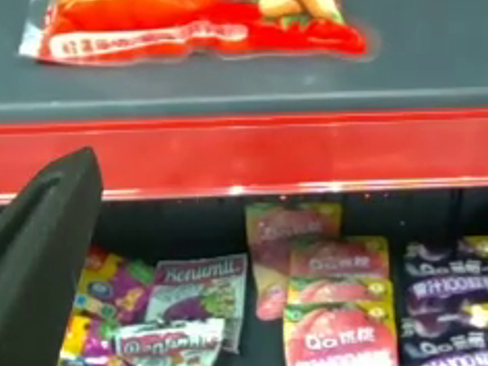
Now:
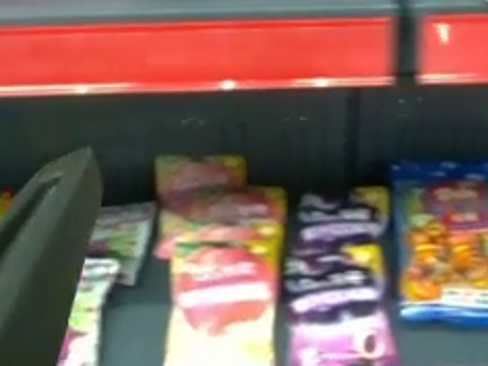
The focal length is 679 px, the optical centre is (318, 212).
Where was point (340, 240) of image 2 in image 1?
[456, 298]
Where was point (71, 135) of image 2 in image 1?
hidden
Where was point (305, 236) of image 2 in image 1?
[416, 293]
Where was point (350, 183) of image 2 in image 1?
[455, 230]
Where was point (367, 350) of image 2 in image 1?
out of view
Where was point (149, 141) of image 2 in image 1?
hidden
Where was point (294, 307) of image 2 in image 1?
out of view
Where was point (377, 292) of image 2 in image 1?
out of view
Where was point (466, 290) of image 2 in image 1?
out of view
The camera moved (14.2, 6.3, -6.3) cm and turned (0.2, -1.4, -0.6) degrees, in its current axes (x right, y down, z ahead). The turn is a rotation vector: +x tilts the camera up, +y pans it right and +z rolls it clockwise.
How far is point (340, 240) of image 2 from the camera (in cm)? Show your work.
Same point in image 1: (456, 298)
Lens distortion: small
Corrected for the turn = (456, 298) rotated by (-0.2, 1.4, 0.6) degrees = (473, 302)
Shift in x = 473 - 340 = 133 px
Pixels from centre = 473 - 318 = 155 px
Depth = (focal length · move right - pixels from centre · move ahead) / shift = (679 · 14.2 - 155 · (-6.3)) / 133 = (9641.8 - (-976.5)) / 133 = 10618.3 / 133 = 79.8 cm
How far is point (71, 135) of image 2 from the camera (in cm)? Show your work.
Same point in image 1: hidden, so can't triangulate
Depth ≈ 83.0 cm
